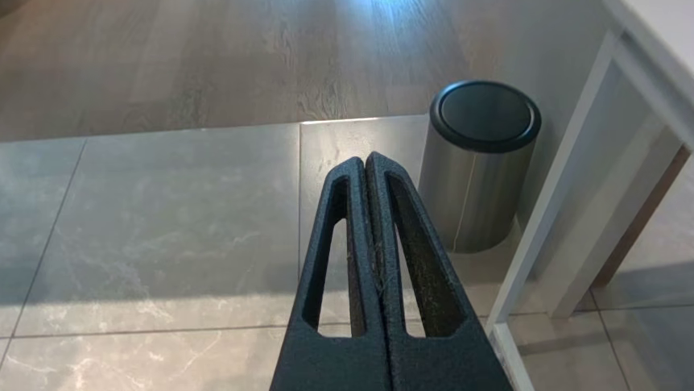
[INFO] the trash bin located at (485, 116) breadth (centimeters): 19.5
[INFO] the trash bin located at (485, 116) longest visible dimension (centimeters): 36.3
